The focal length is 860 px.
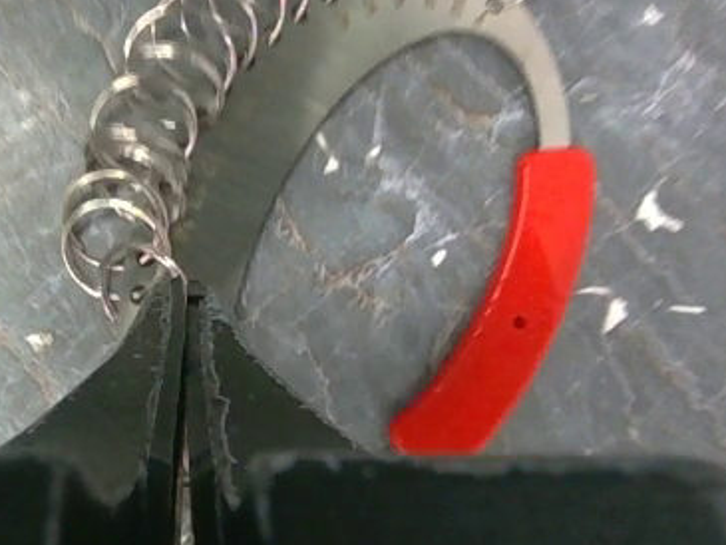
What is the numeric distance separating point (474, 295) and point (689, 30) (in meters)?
0.081

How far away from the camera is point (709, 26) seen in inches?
8.45

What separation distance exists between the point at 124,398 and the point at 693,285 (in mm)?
156

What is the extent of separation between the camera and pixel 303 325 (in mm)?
189

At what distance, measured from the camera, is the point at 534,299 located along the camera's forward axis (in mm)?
201

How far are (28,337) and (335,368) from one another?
0.217 feet

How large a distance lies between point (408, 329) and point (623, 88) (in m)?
0.075

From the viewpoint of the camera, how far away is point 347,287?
192 mm

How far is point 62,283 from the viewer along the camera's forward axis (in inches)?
6.93

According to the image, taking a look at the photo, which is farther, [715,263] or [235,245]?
[715,263]

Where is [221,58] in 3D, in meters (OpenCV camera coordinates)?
(-0.031, -0.047, 0.184)

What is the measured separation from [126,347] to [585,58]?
0.139 meters

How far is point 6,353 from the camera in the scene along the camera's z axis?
173 mm

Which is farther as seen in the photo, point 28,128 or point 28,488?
point 28,128

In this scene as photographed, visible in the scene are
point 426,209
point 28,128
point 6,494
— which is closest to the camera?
point 6,494

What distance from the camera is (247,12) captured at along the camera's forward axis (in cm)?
18.6

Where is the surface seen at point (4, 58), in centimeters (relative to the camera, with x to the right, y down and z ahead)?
(-7.7, -4.6, 17.3)

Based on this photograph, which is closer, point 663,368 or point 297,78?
point 297,78

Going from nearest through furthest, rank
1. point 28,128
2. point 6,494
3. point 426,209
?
point 6,494, point 28,128, point 426,209

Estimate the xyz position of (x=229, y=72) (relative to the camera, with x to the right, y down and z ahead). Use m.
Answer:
(-0.029, -0.044, 0.184)

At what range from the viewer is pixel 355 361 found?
0.631 feet

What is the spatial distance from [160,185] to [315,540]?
0.156 meters

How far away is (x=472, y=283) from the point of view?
0.654 ft
